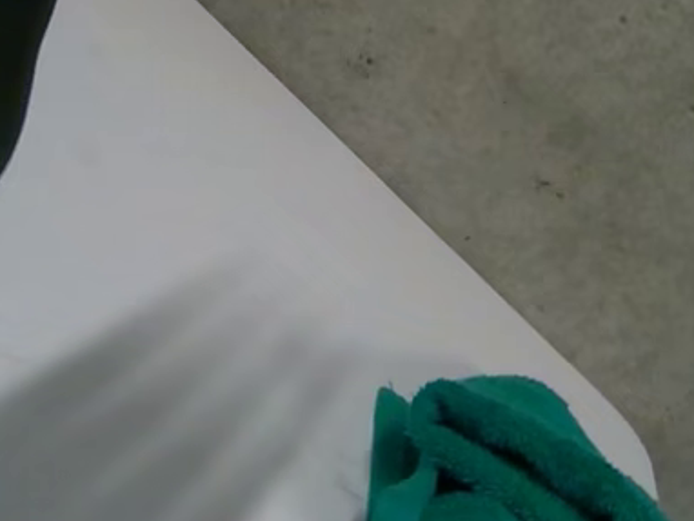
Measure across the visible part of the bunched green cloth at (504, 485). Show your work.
Real span ~ 12.1 cm
Edges: (369, 485), (638, 485)
Span in pixels = 638 - 369 = 269 px
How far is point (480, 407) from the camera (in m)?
0.312
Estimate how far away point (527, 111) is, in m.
0.663
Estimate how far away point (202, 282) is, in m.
0.369
